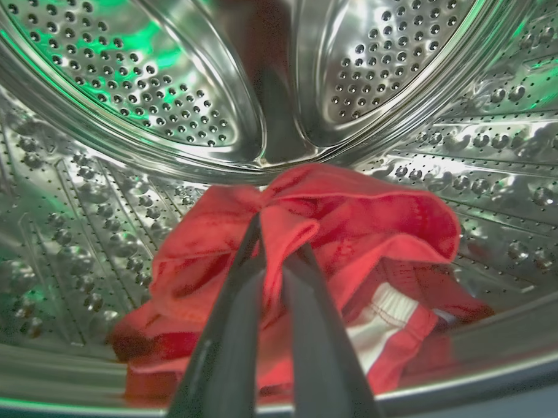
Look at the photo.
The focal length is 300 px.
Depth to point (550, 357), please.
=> ~11.9 cm
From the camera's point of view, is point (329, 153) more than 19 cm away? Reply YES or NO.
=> YES
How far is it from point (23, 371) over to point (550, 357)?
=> ~23.0 cm
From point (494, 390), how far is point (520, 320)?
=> ~3.7 cm
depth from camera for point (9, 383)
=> ~12.8 cm
